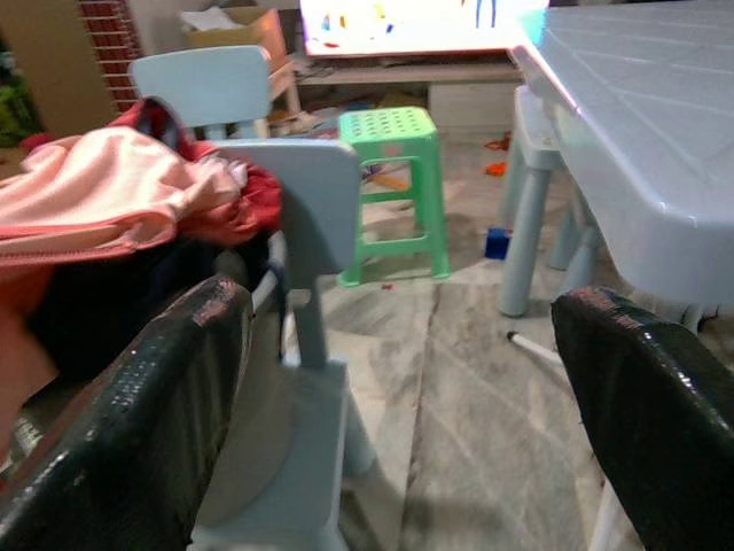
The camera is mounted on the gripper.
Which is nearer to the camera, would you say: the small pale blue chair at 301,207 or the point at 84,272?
Going with the point at 84,272.
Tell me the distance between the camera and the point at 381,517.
Looks like 0.866 meters.
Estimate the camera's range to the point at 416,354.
That's 1.177 meters.
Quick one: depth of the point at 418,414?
Its depth is about 1.035 meters.
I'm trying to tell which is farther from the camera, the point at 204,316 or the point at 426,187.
The point at 426,187 is deeper.
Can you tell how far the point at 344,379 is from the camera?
The camera is 0.763 meters from the point at 344,379.
